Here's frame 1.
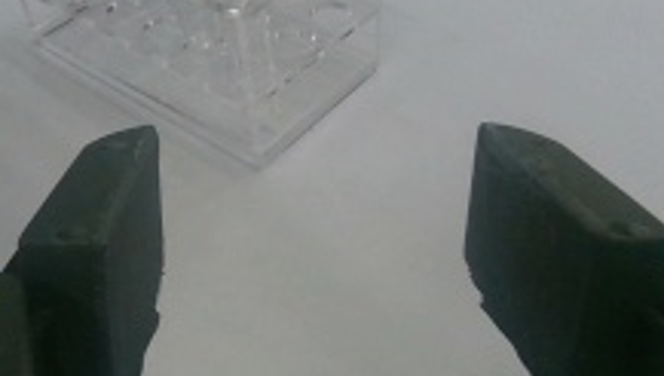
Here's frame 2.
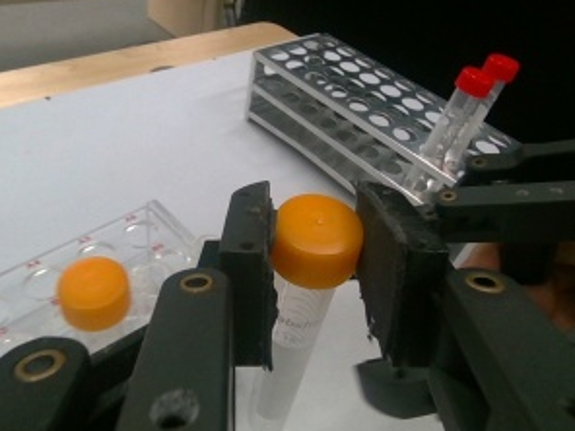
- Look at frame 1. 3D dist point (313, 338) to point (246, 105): 3.5 inches
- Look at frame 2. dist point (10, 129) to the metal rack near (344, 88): 11.2 inches
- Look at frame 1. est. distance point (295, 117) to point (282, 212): 1.8 inches
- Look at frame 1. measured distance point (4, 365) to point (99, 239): 0.7 inches
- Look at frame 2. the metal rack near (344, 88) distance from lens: 13.9 inches
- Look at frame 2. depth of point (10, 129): 13.6 inches
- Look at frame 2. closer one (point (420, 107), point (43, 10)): Point (420, 107)
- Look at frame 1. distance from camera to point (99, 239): 2.9 inches
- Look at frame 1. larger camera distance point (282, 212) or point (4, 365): Point (282, 212)
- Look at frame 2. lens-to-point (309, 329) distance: 5.3 inches
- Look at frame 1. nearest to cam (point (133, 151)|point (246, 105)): Point (133, 151)
